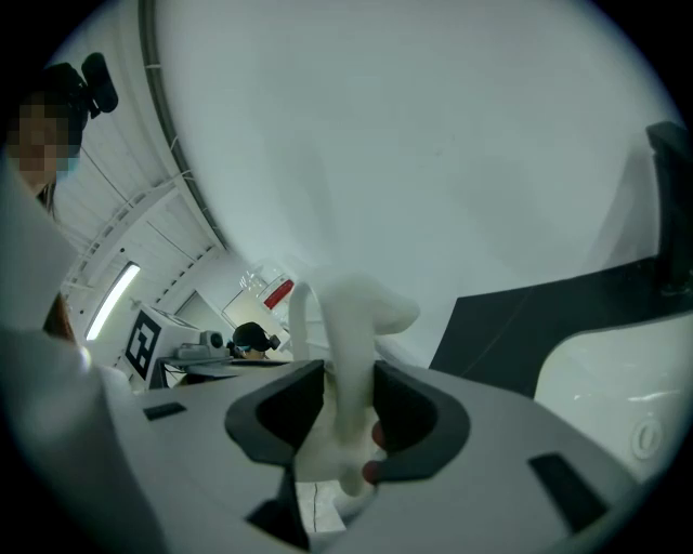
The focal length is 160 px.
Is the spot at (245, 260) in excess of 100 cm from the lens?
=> yes
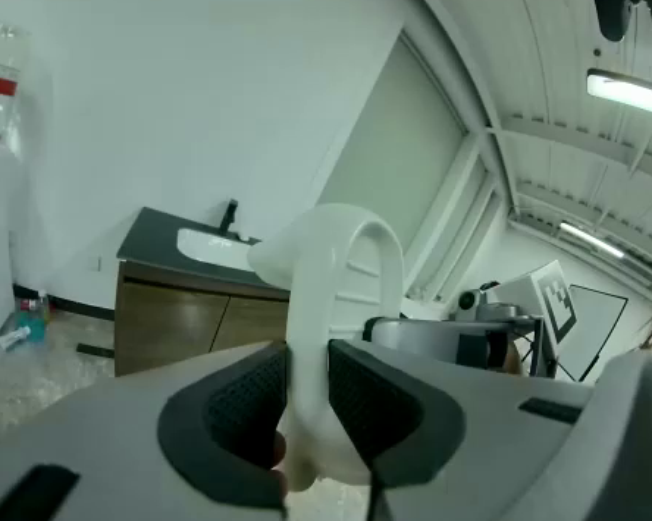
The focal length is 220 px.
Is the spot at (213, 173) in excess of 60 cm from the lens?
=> yes
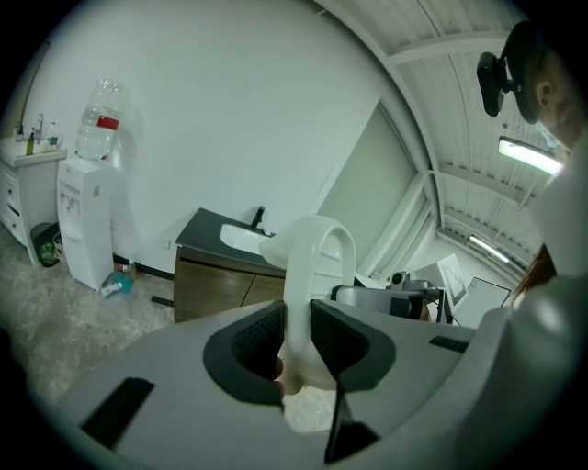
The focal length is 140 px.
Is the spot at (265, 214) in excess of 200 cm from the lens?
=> no
